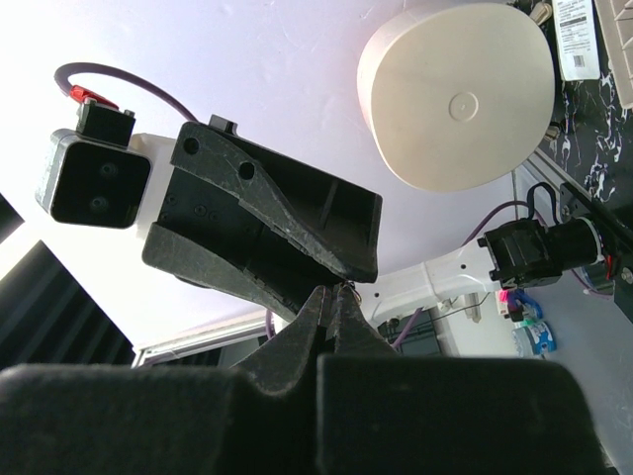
Is the spot at pixel x=98, y=319 nearer the camera than the spot at pixel x=183, y=319 is? Reply YES or NO. NO
Which is closest to the camera between the spot at pixel x=587, y=296 and the spot at pixel x=0, y=324? Tell me briefly. Going with the spot at pixel x=587, y=296.
Compared with the spot at pixel x=114, y=262, is the spot at pixel x=297, y=186 farther from the camera? Reply YES or NO. NO
What is the distance between the camera and the spot at pixel x=582, y=438? Answer in a sentence. The camera is 2.8 cm from the spot at pixel x=582, y=438.
If you measured straight from the spot at pixel x=98, y=319 to the spot at pixel x=183, y=319 with a ruler, what would you get? Tell me briefly. Close to 238.1 cm.
